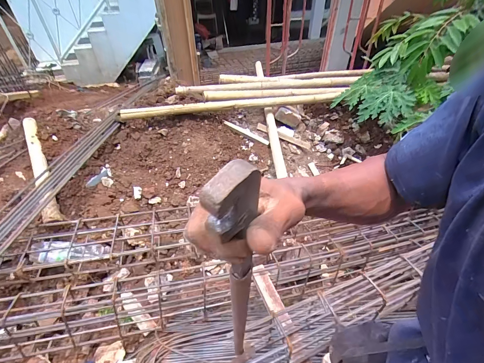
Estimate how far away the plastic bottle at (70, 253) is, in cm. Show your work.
Edge pixels: (29, 254), (110, 249)
Real span ≈ 37.3 cm
Span in the image = √((110 - 29)² + (254 - 249)²) = 81 px
Focal length ≈ 260 px
Distance from the camera = focal length × real span / span in the image = 260 × 37.3 / 81 = 119.7 cm
